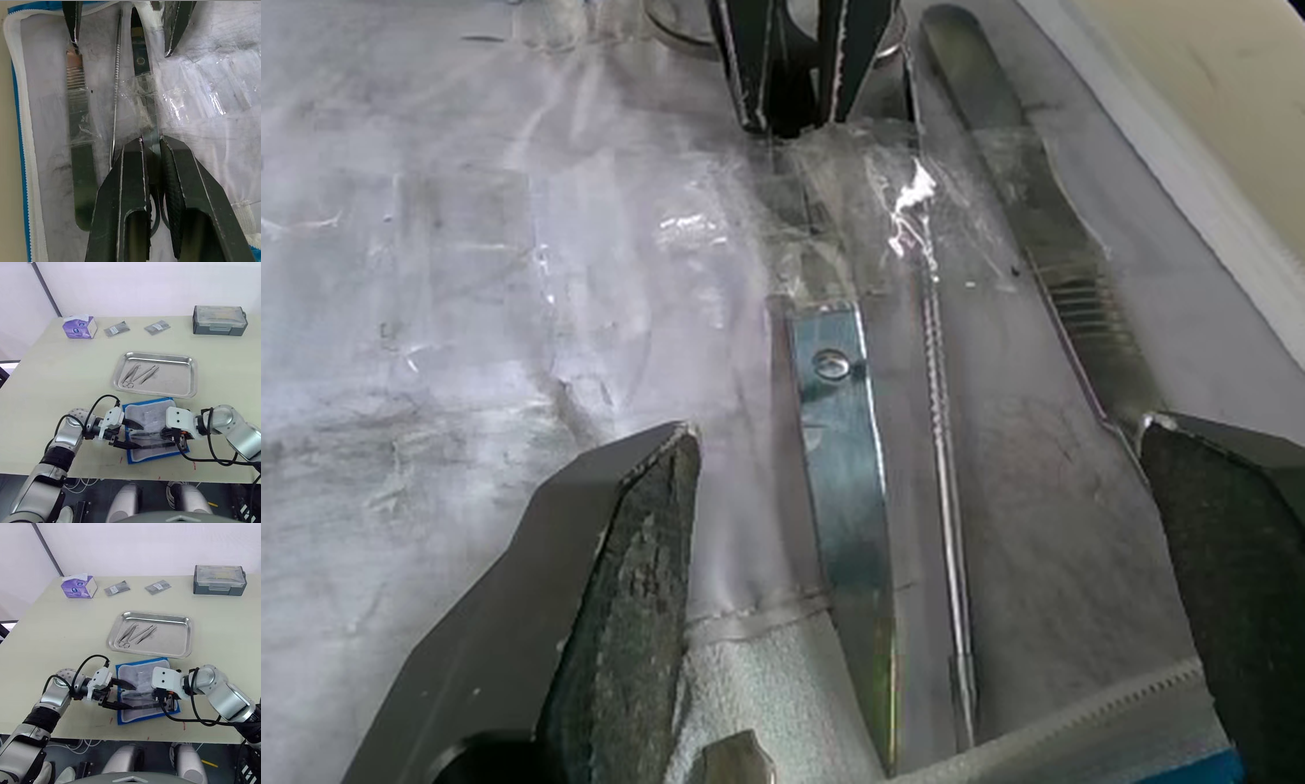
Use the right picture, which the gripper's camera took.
Question: what is distance of the silvery scissors seen at [842, 477] to the camera
A. 4 inches B. 2 inches
Answer: A

Question: Please tell me the depth of the point at [902, 371] as seen from the camera.
A. 6 inches B. 4 inches
Answer: B

Question: Which sits in front relative to the camera, the point at [1133, 168] or the point at [425, 359]?
A. the point at [1133, 168] B. the point at [425, 359]
Answer: B

Question: Q: distance between the point at [1198, 239] and the silvery scissors seen at [842, 477]? A rough figure will do.
Answer: 3 inches

Question: Is the point at [569, 21] nearer the camera than the point at [631, 222] is?
A. Yes B. No
Answer: B

Question: How far is it from the point at [425, 359] over to the point at [902, 371]?
A. 4 inches B. 2 inches
Answer: B

